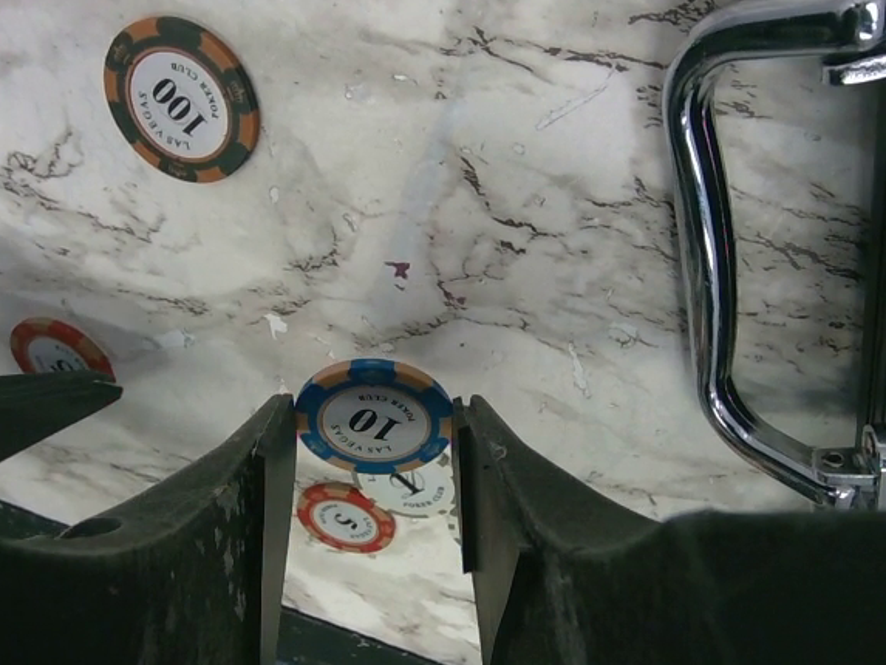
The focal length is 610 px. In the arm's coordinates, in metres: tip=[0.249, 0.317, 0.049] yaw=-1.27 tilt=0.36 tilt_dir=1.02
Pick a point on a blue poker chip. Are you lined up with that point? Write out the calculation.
Blue poker chip: pixel (373, 416)
Spot straight below the gripper: (387, 408)
Gap right in the picture ≈ -0.003 m
Gap up in the picture ≈ -0.001 m
Picture right, in the arm's axes = (cos(yaw), sin(yaw)) = (cos(-1.27), sin(-1.27)) = (0.296, -0.955)
Picture up, in the arm's axes = (-sin(yaw), cos(yaw)) = (0.955, 0.296)
Move = gap right · picture right + gap up · picture up = -0.003 · (0.296, -0.955) + (-0.001) · (0.955, 0.296) = (-0.002, 0.003) m
New position = tip + move = (0.249, 0.317) + (-0.002, 0.003) = (0.247, 0.320) m
Length of the move = √((-0.002)² + 0.003²) = 0.004 m
Lined up (within 0.02 m)? 0.004 < 0.02, so yes
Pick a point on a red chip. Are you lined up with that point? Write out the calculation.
Red chip: pixel (47, 347)
Spot straight below the gripper: (387, 408)
Gap right in the picture ≈ -0.140 m
Gap up in the picture ≈ -0.026 m (measured in the arm's xy plane; from this camera angle, the point appears above the landing spot)
Picture right, in the arm's axes = (cos(yaw), sin(yaw)) = (cos(-1.27), sin(-1.27)) = (0.296, -0.955)
Picture up, in the arm's axes = (-sin(yaw), cos(yaw)) = (0.955, 0.296)
Move = gap right · picture right + gap up · picture up = -0.140 · (0.296, -0.955) + (-0.026) · (0.955, 0.296) = (-0.066, 0.126) m
New position = tip + move = (0.249, 0.317) + (-0.066, 0.126) = (0.183, 0.443) m
Length of the move = √((-0.066)² + 0.126²) = 0.142 m
Lined up (within 0.02 m)? 0.142 ≥ 0.02, so no
